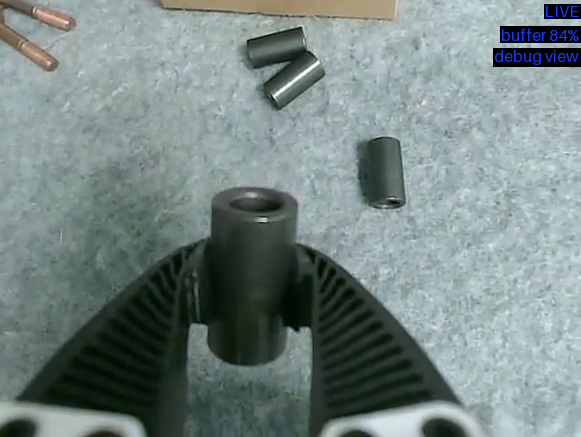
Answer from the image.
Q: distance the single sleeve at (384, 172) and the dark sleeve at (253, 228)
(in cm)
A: 16.5 centimeters
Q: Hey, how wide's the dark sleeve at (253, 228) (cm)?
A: 2.2 centimeters
